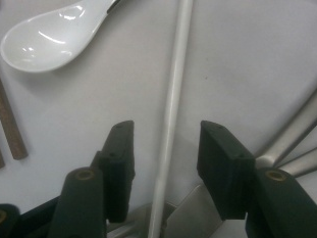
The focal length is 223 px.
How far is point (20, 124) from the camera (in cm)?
14.5
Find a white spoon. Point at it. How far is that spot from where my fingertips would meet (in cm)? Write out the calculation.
Where the fingertips would meet: at (164, 135), depth: about 11.2 cm
White spoon: at (53, 41), depth: about 13.8 cm
Ahead = object depth - fingertip depth = 13.8 - 11.2 = 2.6 cm
Right of the fingertips: about -6.7 cm
Down from the fingertips: about -5.7 cm
Distance = sqrt(ahead^2 + right^2 + down^2) = sqrt(2.6^2 + (-6.7)^2 + (-5.7)^2) = 9.2 cm
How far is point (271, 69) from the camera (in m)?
0.13
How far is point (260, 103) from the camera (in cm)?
12.8
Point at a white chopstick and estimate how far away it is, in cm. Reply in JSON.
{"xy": [170, 117], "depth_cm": 13.3}
